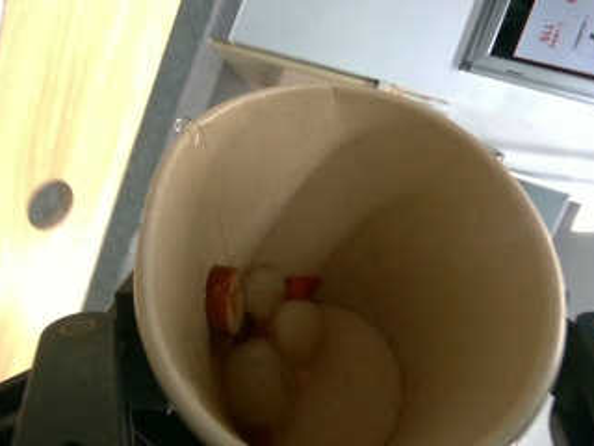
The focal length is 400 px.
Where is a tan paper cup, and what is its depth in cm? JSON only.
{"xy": [322, 181], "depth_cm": 12.2}
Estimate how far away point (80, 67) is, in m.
0.350
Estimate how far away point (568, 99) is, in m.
1.263
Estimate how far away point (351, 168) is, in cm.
11.8
